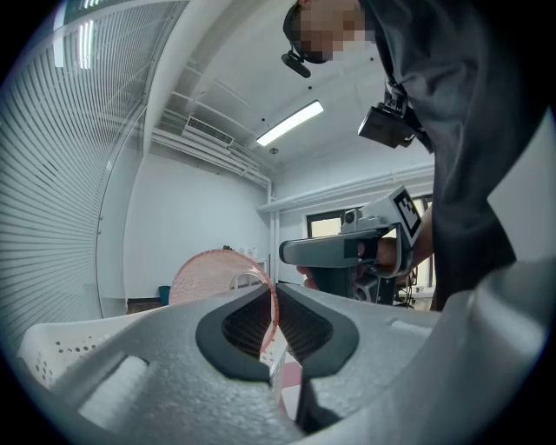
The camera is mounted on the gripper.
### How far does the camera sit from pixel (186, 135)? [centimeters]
181.8 cm.

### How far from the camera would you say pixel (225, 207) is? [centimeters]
293.9 cm.

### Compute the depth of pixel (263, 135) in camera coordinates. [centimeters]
204.8 cm.

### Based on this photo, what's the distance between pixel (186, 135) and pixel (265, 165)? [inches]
81.8 in.

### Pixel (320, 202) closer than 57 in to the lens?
No.

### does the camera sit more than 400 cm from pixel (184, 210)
No.

